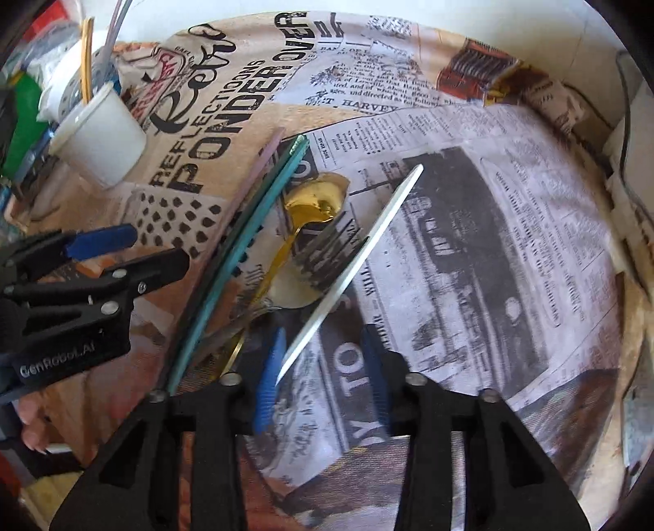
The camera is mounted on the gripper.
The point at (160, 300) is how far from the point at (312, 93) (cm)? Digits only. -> 21.4
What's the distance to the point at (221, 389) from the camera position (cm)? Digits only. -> 7.1
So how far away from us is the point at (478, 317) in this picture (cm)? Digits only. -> 12.0
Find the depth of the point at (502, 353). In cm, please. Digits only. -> 11.2
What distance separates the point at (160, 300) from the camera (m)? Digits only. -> 0.143
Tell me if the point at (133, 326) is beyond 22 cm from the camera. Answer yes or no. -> no
